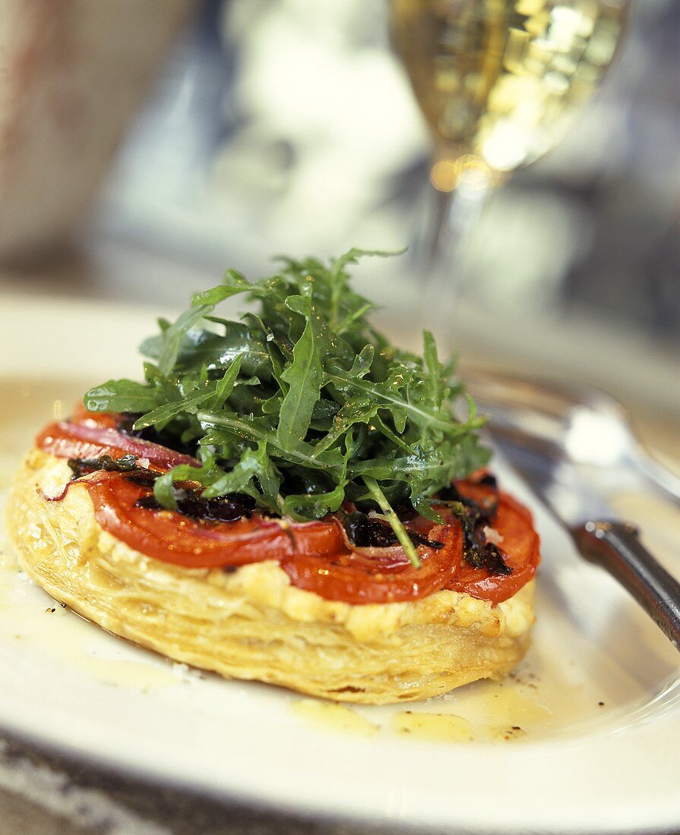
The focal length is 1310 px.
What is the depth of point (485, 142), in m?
0.440
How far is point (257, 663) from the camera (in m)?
0.288
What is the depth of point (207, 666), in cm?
28.6
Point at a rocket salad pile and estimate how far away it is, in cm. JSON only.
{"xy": [301, 406], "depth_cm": 29.6}
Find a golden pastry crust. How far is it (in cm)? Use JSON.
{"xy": [257, 612], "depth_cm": 28.5}
